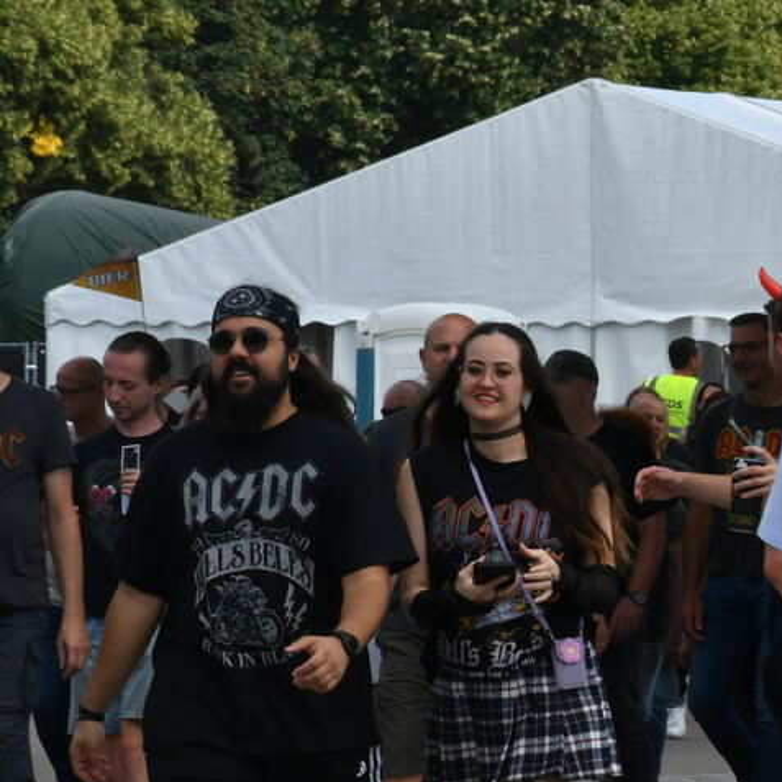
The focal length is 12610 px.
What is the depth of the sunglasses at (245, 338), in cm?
2740.0
